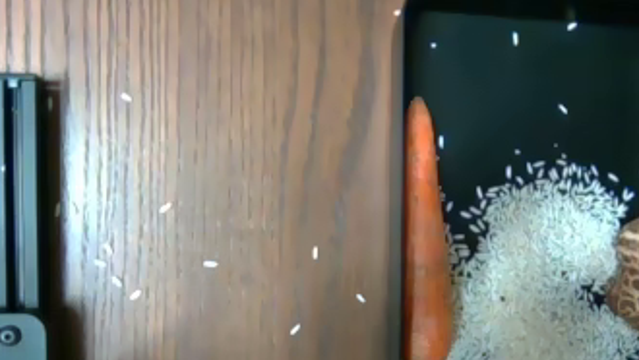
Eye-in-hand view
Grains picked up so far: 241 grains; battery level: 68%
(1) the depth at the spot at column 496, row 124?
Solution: roughly 33.6 cm
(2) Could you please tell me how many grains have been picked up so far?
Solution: 241 grains
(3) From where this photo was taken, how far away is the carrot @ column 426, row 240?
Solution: roughly 30.6 cm
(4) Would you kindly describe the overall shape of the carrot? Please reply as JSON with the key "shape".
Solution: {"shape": "long and tapered"}
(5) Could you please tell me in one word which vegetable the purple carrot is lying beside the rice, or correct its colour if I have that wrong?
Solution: Orange
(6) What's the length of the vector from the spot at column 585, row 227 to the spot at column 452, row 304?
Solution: roughly 9.4 cm
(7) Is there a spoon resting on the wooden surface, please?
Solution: No, there isn't.
